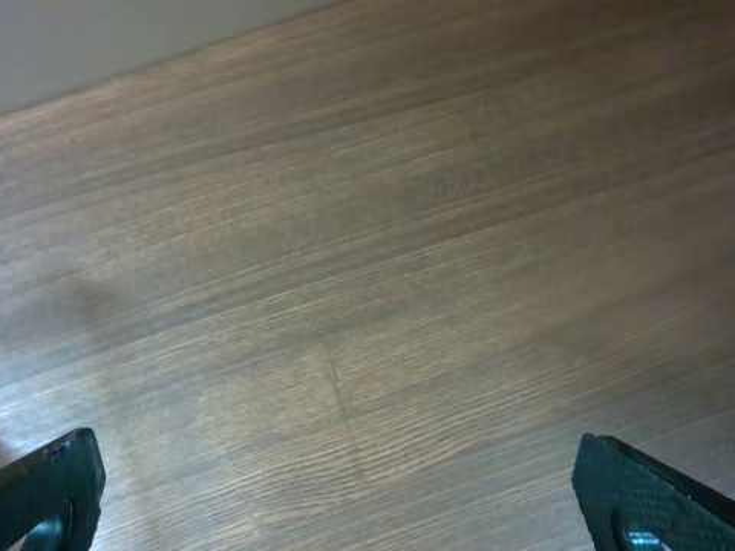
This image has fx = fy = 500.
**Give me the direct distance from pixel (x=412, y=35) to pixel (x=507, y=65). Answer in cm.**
8.7

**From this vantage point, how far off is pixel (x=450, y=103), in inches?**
16.4

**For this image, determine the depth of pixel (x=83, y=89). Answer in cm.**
41.8

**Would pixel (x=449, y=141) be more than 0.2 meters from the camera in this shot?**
Yes

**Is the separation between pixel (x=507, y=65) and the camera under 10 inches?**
No

